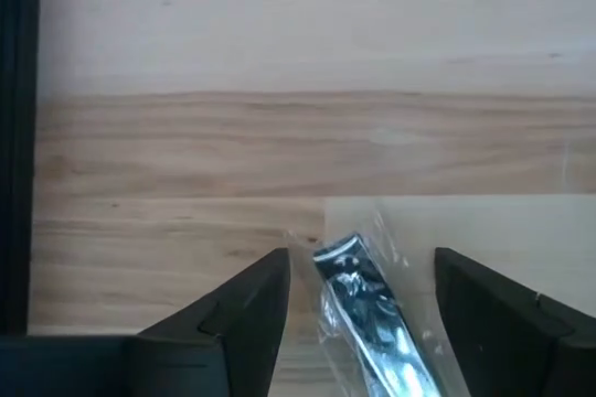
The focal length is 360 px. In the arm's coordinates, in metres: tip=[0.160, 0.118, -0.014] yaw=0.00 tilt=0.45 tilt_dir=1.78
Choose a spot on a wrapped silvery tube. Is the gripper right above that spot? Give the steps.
Wrapped silvery tube: at (360, 303)
Spot straight below the gripper: (369, 263)
Error right in the image ≈ -0.003 m
Error up in the image ≈ -0.013 m
Image right, in the arm's axes = (cos(yaw), sin(yaw)) = (cos(0.00), sin(0.00)) = (1.000, 0.000)
Image up, in the arm's axes = (-sin(yaw), cos(yaw)) = (0.000, 1.000)
Move = error right * image right + error up * image up = -0.003 * (1.000, 0.000) + (-0.013) * (0.000, 1.000) = (-0.003, -0.013) m
Target = tip + move = (0.160, 0.118) + (-0.003, -0.013) = (0.157, 0.105) m
Length of the move = sqrt((-0.003)^2 + (-0.013)^2) = 0.013 m
Lined up (within 0.02 m)? 0.013 < 0.02, so yes
